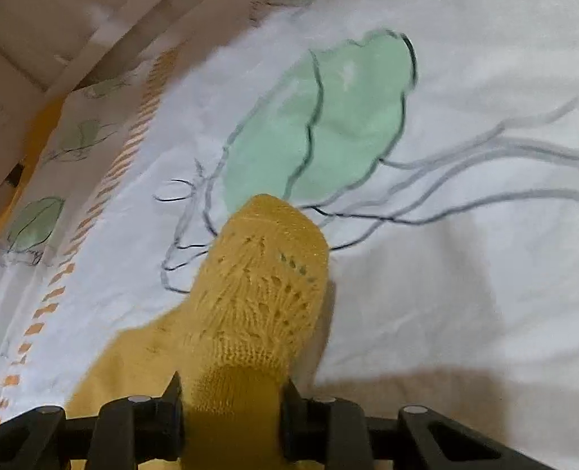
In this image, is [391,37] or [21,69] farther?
[21,69]

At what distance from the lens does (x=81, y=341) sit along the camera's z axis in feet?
1.206

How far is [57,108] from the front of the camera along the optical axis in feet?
3.475

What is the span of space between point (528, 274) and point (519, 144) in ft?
0.242

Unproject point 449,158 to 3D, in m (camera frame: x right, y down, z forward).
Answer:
(0.086, -0.042, 0.210)

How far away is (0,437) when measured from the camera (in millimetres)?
61

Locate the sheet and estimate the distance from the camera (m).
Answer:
(508, 282), 0.148 m

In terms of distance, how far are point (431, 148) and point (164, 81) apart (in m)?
0.760

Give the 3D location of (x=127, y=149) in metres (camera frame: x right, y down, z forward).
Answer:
(-0.297, -0.167, 0.734)

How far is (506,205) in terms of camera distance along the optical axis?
169mm

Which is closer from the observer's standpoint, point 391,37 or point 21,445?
point 21,445

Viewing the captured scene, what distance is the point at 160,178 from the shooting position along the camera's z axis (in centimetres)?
52.4

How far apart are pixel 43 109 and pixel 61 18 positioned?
0.298 meters

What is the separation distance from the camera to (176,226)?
40.9 cm

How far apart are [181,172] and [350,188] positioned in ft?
0.950

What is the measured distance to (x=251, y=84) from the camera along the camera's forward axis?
0.523 meters

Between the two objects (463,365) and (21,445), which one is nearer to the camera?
(21,445)

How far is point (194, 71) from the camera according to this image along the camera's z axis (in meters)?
0.747

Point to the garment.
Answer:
[266, 276]
